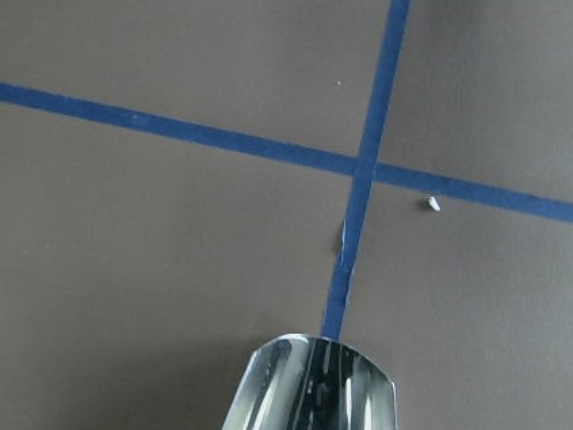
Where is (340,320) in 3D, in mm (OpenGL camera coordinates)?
(28, -55, -322)

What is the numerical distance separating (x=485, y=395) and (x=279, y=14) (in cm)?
22.7

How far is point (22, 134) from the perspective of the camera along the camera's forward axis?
331 millimetres

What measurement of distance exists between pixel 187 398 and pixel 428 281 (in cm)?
13.8

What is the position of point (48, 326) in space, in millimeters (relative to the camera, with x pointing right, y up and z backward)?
(-124, -58, -318)

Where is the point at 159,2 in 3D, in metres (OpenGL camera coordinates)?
(-0.069, 0.114, -0.342)

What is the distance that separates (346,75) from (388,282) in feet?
0.37

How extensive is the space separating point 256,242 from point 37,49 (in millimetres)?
157

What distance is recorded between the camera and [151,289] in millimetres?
322

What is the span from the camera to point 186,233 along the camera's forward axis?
326 mm

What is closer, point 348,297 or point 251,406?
point 251,406

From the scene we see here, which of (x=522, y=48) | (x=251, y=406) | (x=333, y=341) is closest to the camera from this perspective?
(x=251, y=406)

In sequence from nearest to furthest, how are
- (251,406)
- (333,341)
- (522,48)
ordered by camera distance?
1. (251,406)
2. (333,341)
3. (522,48)

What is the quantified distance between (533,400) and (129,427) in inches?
8.14

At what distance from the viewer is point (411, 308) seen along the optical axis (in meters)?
0.32

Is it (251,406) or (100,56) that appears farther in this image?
(100,56)

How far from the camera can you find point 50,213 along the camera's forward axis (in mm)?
325

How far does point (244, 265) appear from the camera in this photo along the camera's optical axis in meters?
0.33

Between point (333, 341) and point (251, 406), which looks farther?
point (333, 341)

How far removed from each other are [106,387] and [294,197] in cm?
13.8

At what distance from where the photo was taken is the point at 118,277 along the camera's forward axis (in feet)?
1.06

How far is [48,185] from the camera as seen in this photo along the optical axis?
0.33m

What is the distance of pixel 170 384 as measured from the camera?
0.32 m
